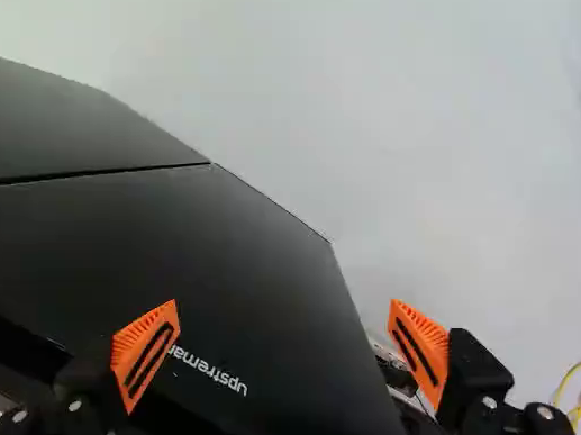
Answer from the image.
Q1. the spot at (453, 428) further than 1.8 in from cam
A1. Yes

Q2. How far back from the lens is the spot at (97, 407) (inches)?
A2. That's 3.8 in.

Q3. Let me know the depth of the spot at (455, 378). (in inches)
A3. Depth: 4.3 in.

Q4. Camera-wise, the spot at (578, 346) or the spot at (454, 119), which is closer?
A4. The spot at (454, 119) is in front.

